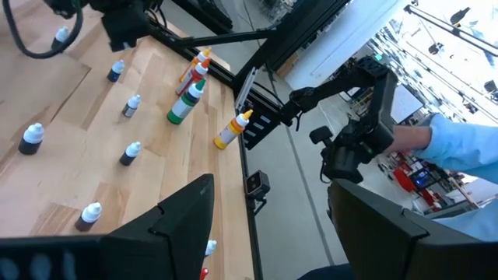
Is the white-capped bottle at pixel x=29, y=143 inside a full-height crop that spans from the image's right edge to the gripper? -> No.
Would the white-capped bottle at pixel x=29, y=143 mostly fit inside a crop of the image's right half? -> No.
